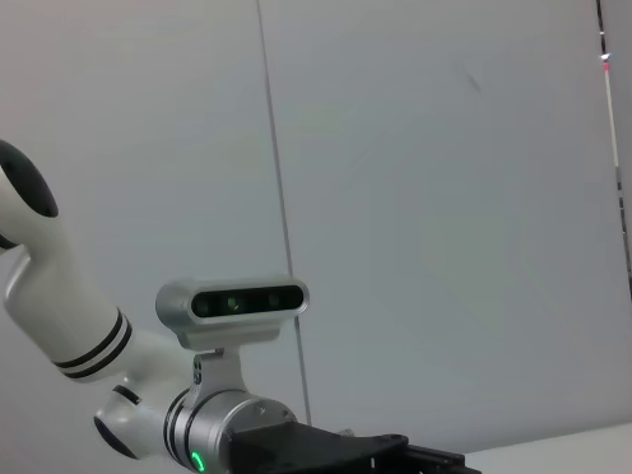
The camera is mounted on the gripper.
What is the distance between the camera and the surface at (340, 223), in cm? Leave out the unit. 92.8
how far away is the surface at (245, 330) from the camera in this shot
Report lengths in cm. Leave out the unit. 51.5
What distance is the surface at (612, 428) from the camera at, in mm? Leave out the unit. 947
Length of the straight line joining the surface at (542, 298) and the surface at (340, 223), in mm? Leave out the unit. 272
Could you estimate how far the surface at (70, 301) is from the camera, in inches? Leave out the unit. 21.0
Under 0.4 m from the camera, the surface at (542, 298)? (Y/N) N
